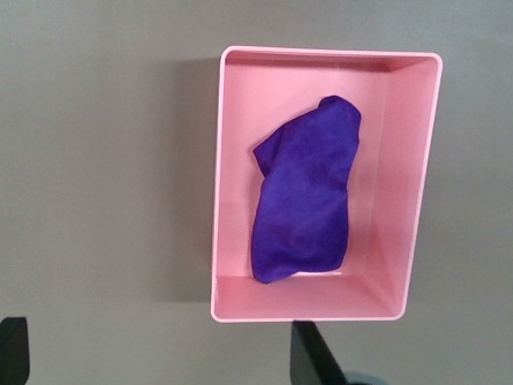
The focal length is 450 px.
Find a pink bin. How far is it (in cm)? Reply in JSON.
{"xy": [269, 85], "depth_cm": 56.9}
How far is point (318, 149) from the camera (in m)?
0.563
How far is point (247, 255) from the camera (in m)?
0.624
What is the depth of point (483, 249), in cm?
64.3
